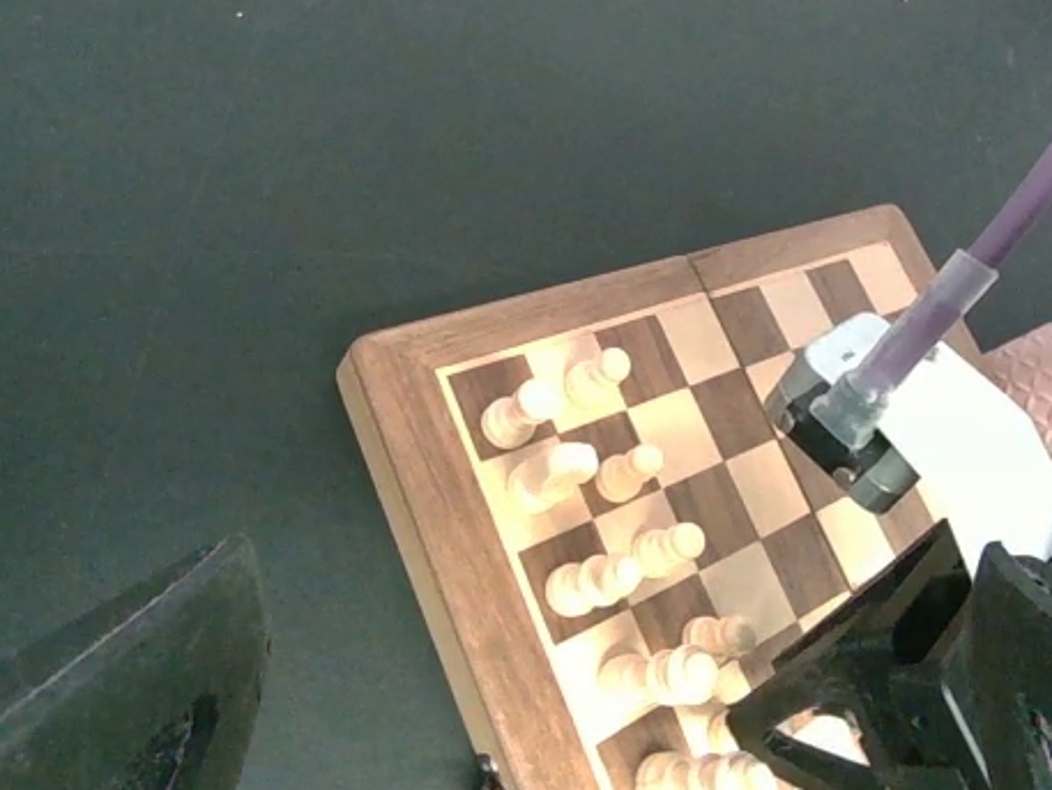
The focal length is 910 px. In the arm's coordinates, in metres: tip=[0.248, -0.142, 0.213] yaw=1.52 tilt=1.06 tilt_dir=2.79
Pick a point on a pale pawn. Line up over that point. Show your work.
Pale pawn: pixel (514, 415)
Going straight down, the gripper lands at: (277, 734)
Gap right in the image: about 0.046 m
Gap up in the image: about 0.090 m
Image right, in the arm's axes = (cos(yaw), sin(yaw)) = (cos(1.52), sin(1.52)) = (0.051, 0.999)
Image up, in the arm's axes = (-sin(yaw), cos(yaw)) = (-0.999, 0.051)
Move = gap right * image right + gap up * image up = 0.046 * (0.051, 0.999) + 0.090 * (-0.999, 0.051) = (-0.088, 0.051) m
Goal = tip + move = (0.248, -0.142) + (-0.088, 0.051) = (0.160, -0.091) m
Distance to move = sqrt((-0.088)^2 + 0.051^2) = 0.102 m
Lined up to begin with (within 0.02 m)? 0.102 >= 0.02, so no
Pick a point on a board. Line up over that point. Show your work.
Board: pixel (710, 323)
Going straight down, the gripper lands at: (277, 734)
Gap right in the image: about 0.131 m
Gap up in the image: about 0.153 m
Image right, in the arm's axes = (cos(yaw), sin(yaw)) = (cos(1.52), sin(1.52)) = (0.051, 0.999)
Image up, in the arm's axes = (-sin(yaw), cos(yaw)) = (-0.999, 0.051)
Move = gap right * image right + gap up * image up = 0.131 * (0.051, 0.999) + 0.153 * (-0.999, 0.051) = (-0.146, 0.139) m
Goal = tip + move = (0.248, -0.142) + (-0.146, 0.139) = (0.102, -0.003) m
Distance to move = sqrt((-0.146)^2 + 0.139^2) = 0.202 m
Lined up to begin with (within 0.02 m)? 0.202 >= 0.02, so no
